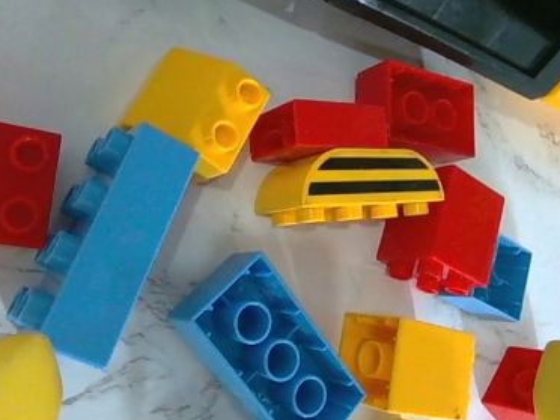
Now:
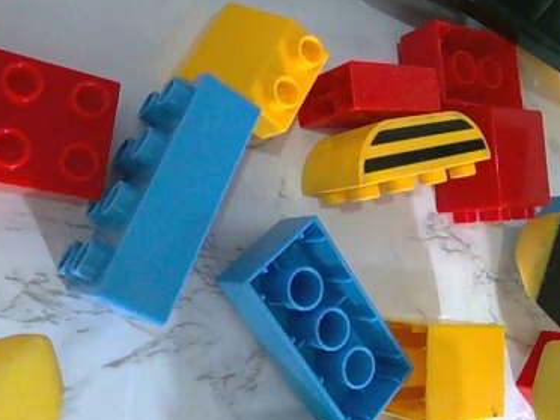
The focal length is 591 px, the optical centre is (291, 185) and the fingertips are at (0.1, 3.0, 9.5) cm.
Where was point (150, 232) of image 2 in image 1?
[89, 279]
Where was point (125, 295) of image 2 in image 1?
[64, 342]
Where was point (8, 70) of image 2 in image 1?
out of view
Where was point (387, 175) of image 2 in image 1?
[335, 200]
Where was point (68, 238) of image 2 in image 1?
[18, 283]
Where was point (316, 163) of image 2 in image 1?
[267, 190]
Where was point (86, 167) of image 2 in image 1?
[26, 220]
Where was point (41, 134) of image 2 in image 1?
out of view
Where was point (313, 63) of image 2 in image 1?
[253, 105]
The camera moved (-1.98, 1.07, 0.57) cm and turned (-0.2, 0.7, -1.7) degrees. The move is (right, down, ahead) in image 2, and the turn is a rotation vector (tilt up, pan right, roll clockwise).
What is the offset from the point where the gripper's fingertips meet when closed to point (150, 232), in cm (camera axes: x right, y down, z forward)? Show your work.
Same point in image 1: (89, 279)
Lens distortion: small
Corrected for the turn = (89, 279) rotated by (0.2, -0.7, 1.7) degrees = (78, 271)
Parallax in x = 78 - 150 = -72 px
Pixels from centre = 78 - 291 = -213 px
Depth = (focal length · move right - pixels from centre · move ahead) / parallax = (591 · (-1.98) - (-213) · 0.57) / (-72) = (-1170.18 - (-121.41)) / (-72) = -1048.77 / (-72) = 14.6 cm
Right of the camera = (x - centre x) · depth / focal length = (150 - 291) · 14.6 / 591 = -3.5 cm
Down from the camera = (y - centre y) · depth / focal length = (232 - 185) · 14.6 / 591 = 1.2 cm
Offset = (right, down, depth) - fingertips = (-3.5, 1.2, 14.6) - (0.1, 3.0, 9.5) = (-3.6, -1.8, 5.1) cm
Between the fingers? no
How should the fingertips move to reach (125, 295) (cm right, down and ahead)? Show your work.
Same point in image 1: (64, 342)
Lens distortion: small
Corrected for the turn = (64, 342) rotated by (0.2, -0.7, 1.7) degrees = (51, 334)
Parallax in x = 51 - 125 = -74 px
Pixels from centre = 51 - 291 = -240 px
Depth = (focal length · move right - pixels from centre · move ahead) / parallax = (591 · (-1.98) - (-240) · 0.57) / (-74) = (-1170.18 - (-136.8)) / (-74) = -1033.38 / (-74) = 14.0 cm
Right of the camera = (x - centre x) · depth / focal length = (125 - 291) · 14.0 / 591 = -3.9 cm
Down from the camera = (y - centre y) · depth / focal length = (295 - 185) · 14.0 / 591 = 2.6 cm
Offset = (right, down, depth) - fingertips = (-3.9, 2.6, 14.0) - (0.1, 3.0, 9.5) = (-4.0, -0.4, 4.5) cm
Between the fingers? no
